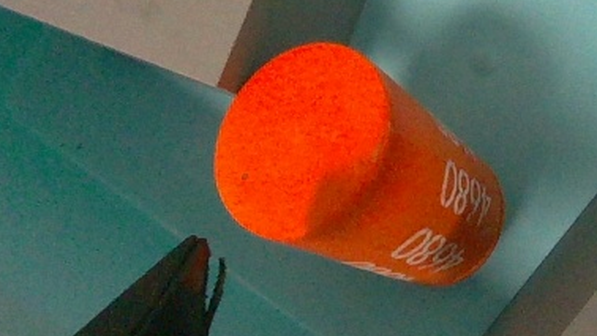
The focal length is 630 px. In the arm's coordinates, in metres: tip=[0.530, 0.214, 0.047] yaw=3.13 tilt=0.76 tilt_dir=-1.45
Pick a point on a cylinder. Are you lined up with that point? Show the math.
Cylinder: pixel (352, 172)
Going straight down, the gripper lands at: (448, 243)
Offset right in the picture ~ -0.015 m
Offset up in the picture ~ 0.011 m
Picture right, in the arm's axes = (cos(yaw), sin(yaw)) = (cos(3.13), sin(3.13)) = (-1.000, 0.012)
Picture up, in the arm's axes = (-sin(yaw), cos(yaw)) = (-0.012, -1.000)
Move = offset right * picture right + offset up * picture up = -0.015 * (-1.000, 0.012) + 0.011 * (-0.012, -1.000) = (0.015, -0.011) m
Goal = tip + move = (0.530, 0.214) + (0.015, -0.011) = (0.545, 0.203) m
Distance to move = sqrt(0.015**2 + (-0.011)**2) = 0.019 m
Lined up (within 0.02 m)? 0.019 < 0.02, so yes
